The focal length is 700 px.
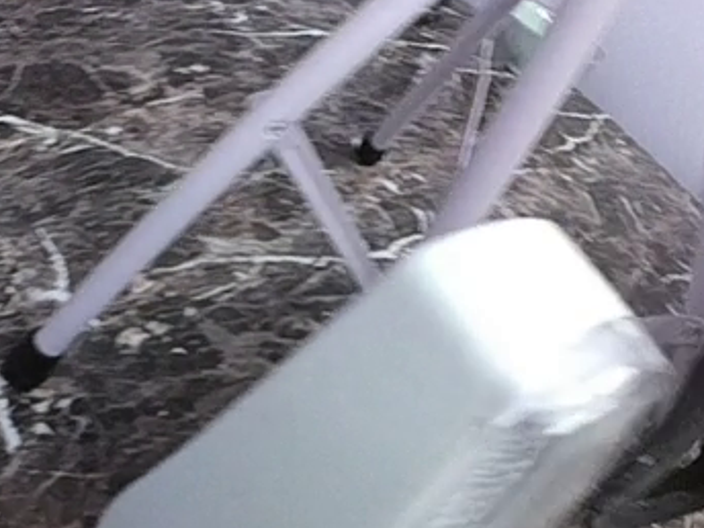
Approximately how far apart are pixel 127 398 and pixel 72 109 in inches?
8.44

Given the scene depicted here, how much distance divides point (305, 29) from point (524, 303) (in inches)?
21.52

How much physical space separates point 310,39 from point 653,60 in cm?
43.0

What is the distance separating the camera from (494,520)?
11.3cm

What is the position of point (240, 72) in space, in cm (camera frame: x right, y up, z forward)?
(-8.1, 14.4, 51.0)

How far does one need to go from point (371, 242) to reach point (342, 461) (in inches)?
12.29

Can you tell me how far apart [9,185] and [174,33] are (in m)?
0.225

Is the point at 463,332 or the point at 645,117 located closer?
the point at 463,332

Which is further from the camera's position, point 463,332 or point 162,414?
point 162,414

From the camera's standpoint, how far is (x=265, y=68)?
527 mm

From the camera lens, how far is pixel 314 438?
11.9 cm

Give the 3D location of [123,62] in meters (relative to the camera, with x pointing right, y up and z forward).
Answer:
(-0.158, 0.146, 0.469)

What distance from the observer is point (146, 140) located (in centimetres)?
41.4

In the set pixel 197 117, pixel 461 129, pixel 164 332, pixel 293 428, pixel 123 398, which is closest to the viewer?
pixel 293 428

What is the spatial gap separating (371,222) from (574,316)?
13.21 inches

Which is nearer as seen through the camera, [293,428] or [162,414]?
[293,428]

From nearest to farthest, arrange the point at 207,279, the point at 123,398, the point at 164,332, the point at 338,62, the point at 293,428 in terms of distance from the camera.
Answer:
1. the point at 293,428
2. the point at 338,62
3. the point at 123,398
4. the point at 164,332
5. the point at 207,279

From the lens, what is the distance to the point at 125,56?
0.474 m

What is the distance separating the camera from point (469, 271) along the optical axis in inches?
4.07

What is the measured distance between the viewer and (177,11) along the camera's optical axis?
0.549 m

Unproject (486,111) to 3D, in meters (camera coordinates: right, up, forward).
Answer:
(0.121, 0.137, 0.615)

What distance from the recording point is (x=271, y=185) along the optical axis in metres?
0.426

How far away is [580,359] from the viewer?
0.322ft
